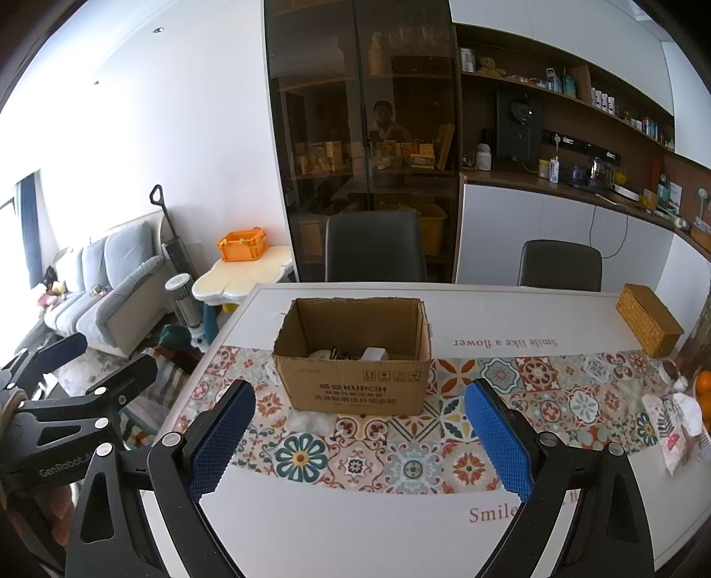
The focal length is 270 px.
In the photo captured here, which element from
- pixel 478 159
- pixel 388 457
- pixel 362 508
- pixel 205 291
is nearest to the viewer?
pixel 362 508

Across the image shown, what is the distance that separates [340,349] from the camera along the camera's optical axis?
562 millimetres

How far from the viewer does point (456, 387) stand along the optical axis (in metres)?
0.491

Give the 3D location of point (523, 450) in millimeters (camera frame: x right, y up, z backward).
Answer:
(52, -46, -67)

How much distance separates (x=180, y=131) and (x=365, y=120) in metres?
1.394

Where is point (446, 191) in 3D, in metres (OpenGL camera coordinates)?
(0.456, 0.597, -1.297)

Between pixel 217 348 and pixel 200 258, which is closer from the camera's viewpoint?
pixel 217 348

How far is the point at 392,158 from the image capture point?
1.188 metres

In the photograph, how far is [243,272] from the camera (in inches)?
58.65

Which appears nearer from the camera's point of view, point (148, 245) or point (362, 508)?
point (362, 508)

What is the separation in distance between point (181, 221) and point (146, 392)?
5.772 ft

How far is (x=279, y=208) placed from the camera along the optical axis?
161.9 cm

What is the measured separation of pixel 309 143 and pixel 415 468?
1.347 meters

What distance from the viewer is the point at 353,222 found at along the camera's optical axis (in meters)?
1.044

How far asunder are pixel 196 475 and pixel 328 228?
105.3cm

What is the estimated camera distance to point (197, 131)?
1.334 m

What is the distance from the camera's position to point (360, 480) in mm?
360
